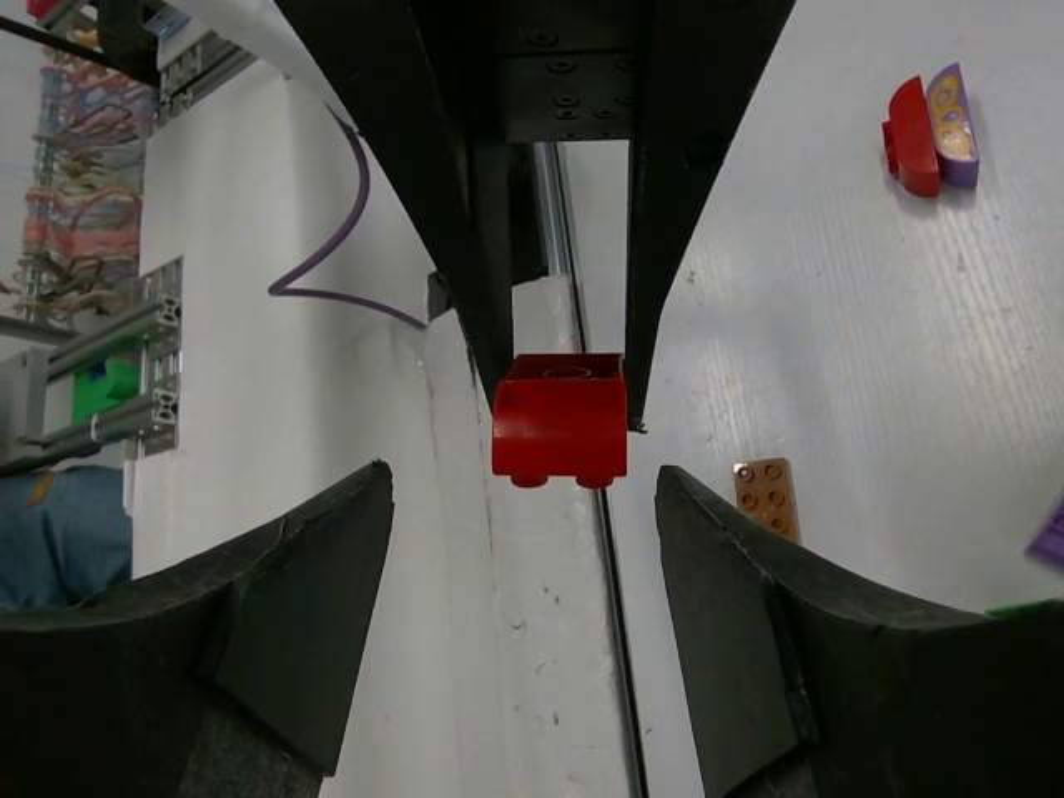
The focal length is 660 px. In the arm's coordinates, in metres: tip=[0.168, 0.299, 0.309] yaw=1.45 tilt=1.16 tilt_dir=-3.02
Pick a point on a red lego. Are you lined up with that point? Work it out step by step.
Red lego: at (559, 424)
Where the gripper would land if it went straight down: (528, 477)
Offset right in the image ≈ 0.008 m
Offset up in the image ≈ 0.011 m
Image right, in the arm's axes = (cos(yaw), sin(yaw)) = (cos(1.45), sin(1.45)) = (0.121, 0.993)
Image up, in the arm's axes = (-sin(yaw), cos(yaw)) = (-0.993, 0.121)
Move = offset right · image right + offset up · image up = 0.008 · (0.121, 0.993) + 0.011 · (-0.993, 0.121) = (-0.010, 0.009) m
New position = tip + move = (0.168, 0.299) + (-0.010, 0.009) = (0.158, 0.308) m
Length of the move = √((-0.010)² + 0.009²) = 0.013 m
Lined up (within 0.02 m)? 0.013 < 0.02, so yes
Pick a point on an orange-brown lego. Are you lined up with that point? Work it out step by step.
Orange-brown lego: at (762, 481)
Where the gripper would land if it went straight down: (528, 477)
Offset right in the image ≈ -0.009 m (measured parallel to the ground, though from here the point appears right of the landing spot)
Offset up in the image ≈ 0.021 m
Image right, in the arm's axes = (cos(yaw), sin(yaw)) = (cos(1.45), sin(1.45)) = (0.121, 0.993)
Image up, in the arm's axes = (-sin(yaw), cos(yaw)) = (-0.993, 0.121)
Move = offset right · image right + offset up · image up = -0.009 · (0.121, 0.993) + 0.021 · (-0.993, 0.121) = (-0.022, -0.006) m
New position = tip + move = (0.168, 0.299) + (-0.022, -0.006) = (0.146, 0.293) m
Length of the move = √((-0.022)² + (-0.006)²) = 0.023 m
Lined up (within 0.02 m)? 0.023 ≥ 0.02, so no
